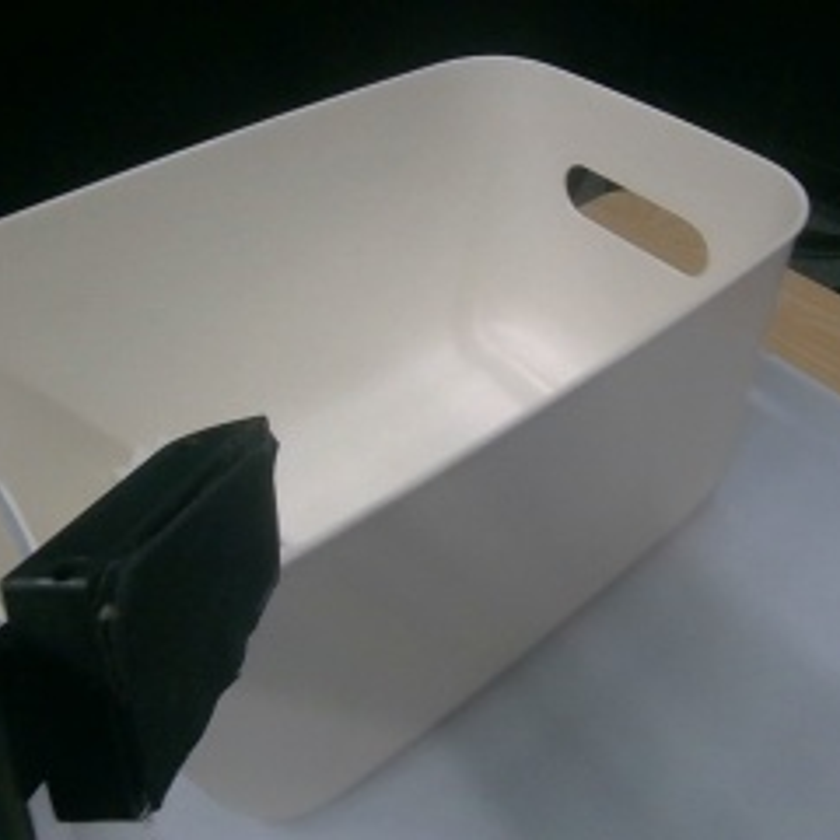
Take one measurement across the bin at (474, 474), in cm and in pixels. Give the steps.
True span ≈ 22.5 cm
Edges: (276, 119), (498, 675)
Apparent span = √((498 − 276)² + (675 − 119)²) = 599 px
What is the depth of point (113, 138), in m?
1.042
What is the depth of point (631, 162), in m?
0.306
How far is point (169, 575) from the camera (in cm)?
6.7
